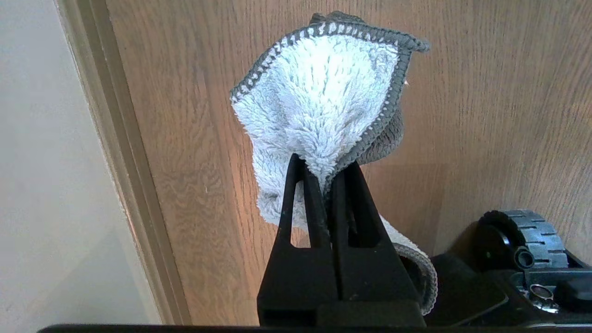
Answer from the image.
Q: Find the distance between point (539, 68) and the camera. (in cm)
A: I'd estimate 43.7 centimetres.
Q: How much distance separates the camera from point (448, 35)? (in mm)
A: Looks like 421 millimetres.
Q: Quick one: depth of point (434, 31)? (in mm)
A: 418 millimetres or so.
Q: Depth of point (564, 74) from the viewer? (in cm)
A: Depth: 44.0 centimetres.
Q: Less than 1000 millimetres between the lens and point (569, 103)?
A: yes
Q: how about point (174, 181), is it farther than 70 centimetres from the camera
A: no
